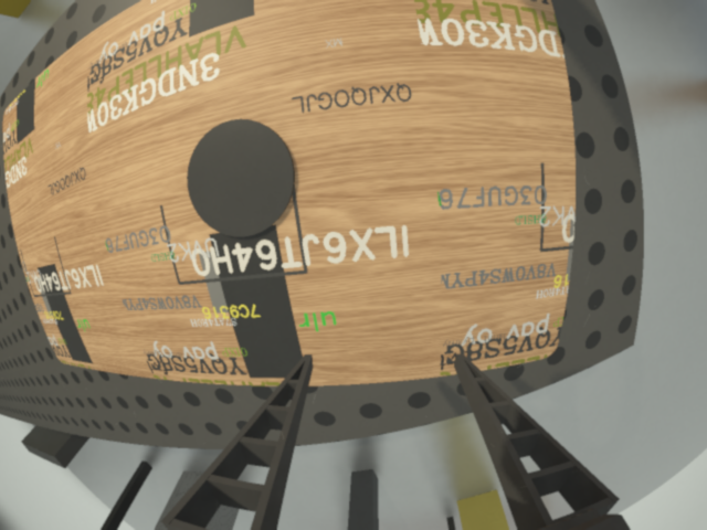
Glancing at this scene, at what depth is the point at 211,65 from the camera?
0.19 m

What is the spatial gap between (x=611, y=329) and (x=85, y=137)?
583 millimetres

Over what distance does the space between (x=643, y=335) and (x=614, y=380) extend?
0.965 feet

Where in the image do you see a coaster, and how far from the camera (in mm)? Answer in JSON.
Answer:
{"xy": [241, 178], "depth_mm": 213}

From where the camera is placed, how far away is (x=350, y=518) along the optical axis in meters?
1.11

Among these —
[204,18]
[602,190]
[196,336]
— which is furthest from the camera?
[196,336]

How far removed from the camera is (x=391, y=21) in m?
0.17

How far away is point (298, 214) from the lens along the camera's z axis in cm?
22.4

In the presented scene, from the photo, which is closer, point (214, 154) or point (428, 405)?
point (214, 154)

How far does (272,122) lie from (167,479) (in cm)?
266.5

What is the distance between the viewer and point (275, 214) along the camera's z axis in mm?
221

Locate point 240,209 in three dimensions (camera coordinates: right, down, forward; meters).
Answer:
(-0.086, -0.042, 0.221)

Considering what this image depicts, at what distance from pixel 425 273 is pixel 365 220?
2.46 inches

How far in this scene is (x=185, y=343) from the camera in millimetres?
270

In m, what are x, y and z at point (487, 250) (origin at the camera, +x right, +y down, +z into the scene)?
(0.105, -0.012, 0.224)

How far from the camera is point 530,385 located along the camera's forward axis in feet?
0.87

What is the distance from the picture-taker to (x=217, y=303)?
25.2 cm

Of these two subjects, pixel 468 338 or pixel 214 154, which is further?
pixel 468 338
